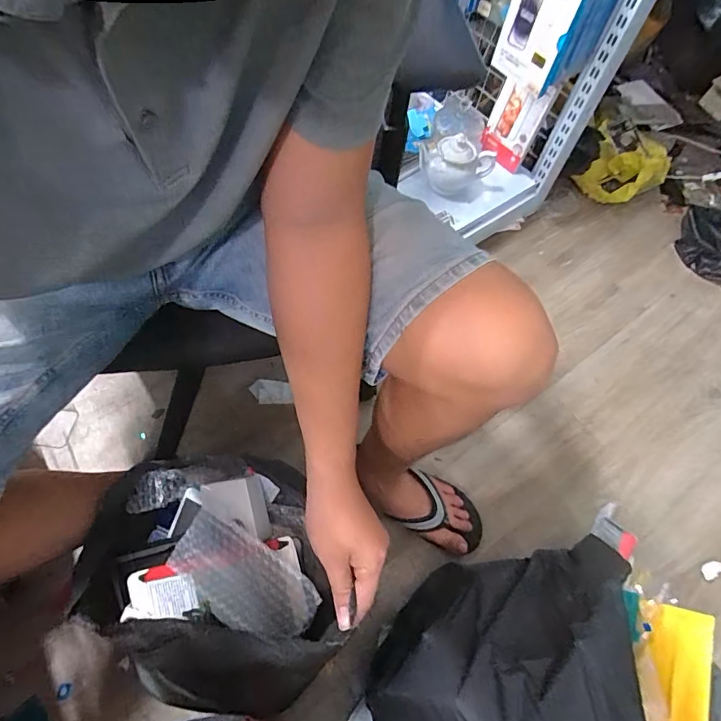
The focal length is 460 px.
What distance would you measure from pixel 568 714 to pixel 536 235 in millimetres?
986

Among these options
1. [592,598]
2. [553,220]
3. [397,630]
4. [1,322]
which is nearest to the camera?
[1,322]

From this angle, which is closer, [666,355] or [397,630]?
[397,630]

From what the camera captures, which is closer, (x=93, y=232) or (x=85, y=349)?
(x=93, y=232)

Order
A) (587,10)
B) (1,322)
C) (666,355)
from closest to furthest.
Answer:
1. (1,322)
2. (587,10)
3. (666,355)

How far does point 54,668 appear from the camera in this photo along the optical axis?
2.243 feet

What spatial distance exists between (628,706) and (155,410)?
82.4 cm

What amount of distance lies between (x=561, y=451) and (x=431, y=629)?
1.528 ft

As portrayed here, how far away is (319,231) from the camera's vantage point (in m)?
0.38

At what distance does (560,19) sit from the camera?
761 mm

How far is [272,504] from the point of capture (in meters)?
0.60

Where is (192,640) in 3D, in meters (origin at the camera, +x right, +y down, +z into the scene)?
(-0.169, 0.279, 0.464)

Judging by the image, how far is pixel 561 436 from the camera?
0.92 metres

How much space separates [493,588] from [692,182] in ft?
4.17

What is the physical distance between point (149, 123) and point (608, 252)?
1.19 metres

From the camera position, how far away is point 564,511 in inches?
32.80

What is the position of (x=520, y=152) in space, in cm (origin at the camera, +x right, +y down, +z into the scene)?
(37.5, -49.0, 106.5)

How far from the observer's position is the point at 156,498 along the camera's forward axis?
22.00 inches

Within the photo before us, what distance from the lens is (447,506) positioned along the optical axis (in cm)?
80.7

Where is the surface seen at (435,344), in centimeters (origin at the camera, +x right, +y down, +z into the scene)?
(6.8, -1.5, 41.7)

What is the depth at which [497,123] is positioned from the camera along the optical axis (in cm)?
106.3

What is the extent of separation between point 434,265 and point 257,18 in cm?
23.2

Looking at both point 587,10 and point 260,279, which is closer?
point 260,279
